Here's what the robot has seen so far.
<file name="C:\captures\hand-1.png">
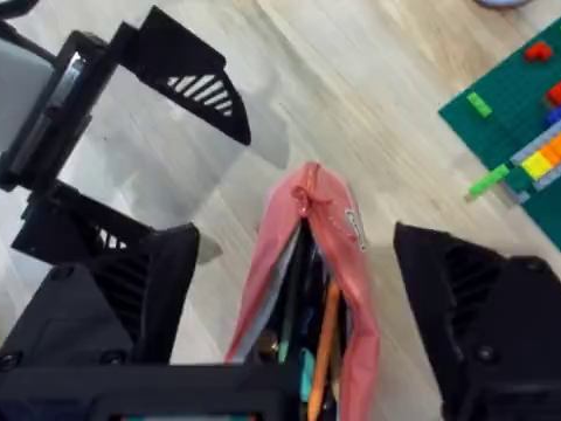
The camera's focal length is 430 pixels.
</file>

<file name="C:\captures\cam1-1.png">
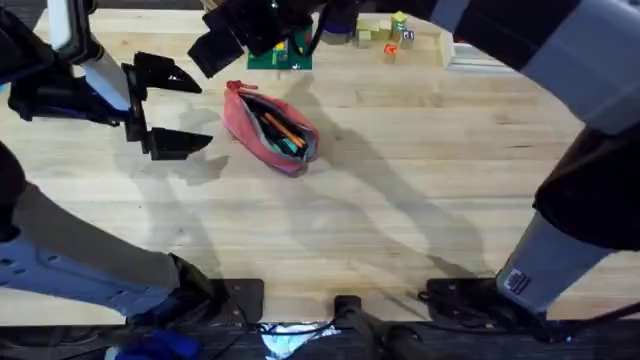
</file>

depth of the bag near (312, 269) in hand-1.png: 35.4 cm
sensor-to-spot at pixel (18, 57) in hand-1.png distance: 21.9 cm
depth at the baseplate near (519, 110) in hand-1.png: 36.9 cm
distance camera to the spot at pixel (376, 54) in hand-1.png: 40.7 cm
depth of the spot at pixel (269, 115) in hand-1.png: 42.1 cm
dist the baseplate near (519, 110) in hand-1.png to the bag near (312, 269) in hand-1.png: 23.1 cm
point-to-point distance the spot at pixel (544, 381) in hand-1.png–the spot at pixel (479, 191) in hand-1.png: 24.5 cm
